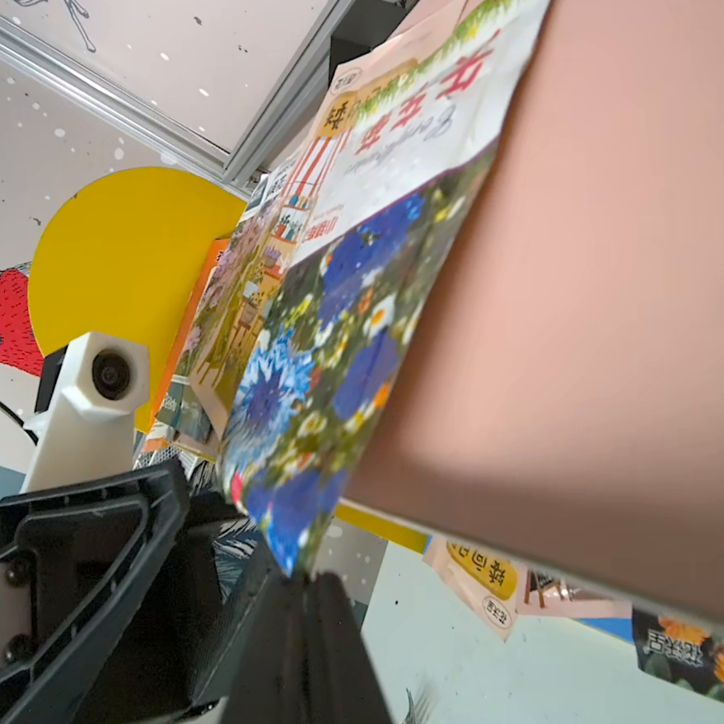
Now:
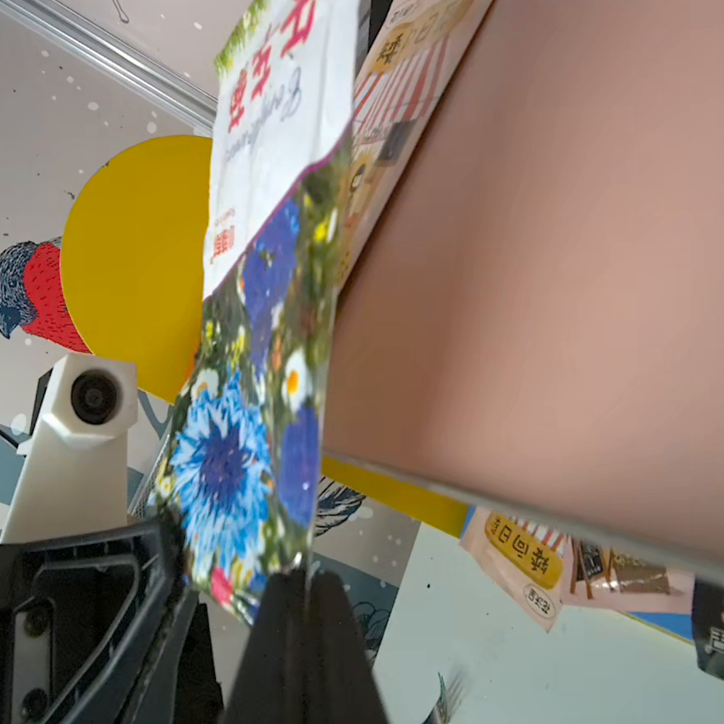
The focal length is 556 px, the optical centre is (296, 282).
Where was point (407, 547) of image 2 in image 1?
[375, 564]
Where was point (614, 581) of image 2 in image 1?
[564, 589]
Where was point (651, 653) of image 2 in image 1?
[596, 656]
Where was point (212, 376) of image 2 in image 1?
moved
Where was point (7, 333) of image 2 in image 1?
out of view
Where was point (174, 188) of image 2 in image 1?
[142, 219]
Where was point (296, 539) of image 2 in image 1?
moved
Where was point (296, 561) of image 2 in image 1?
moved
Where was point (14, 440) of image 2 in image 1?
out of view
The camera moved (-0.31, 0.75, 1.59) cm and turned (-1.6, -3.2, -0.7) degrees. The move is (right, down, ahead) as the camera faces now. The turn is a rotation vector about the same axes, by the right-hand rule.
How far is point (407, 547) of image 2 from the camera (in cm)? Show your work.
Same point in image 1: (375, 564)
Lens distortion: small, but non-square pixels can throw off triangulation
Estimated depth ≈ 83.8 cm
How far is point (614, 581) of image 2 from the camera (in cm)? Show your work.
Same point in image 1: (564, 589)
Lens distortion: small, but non-square pixels can throw off triangulation
Estimated depth ≈ 33.2 cm
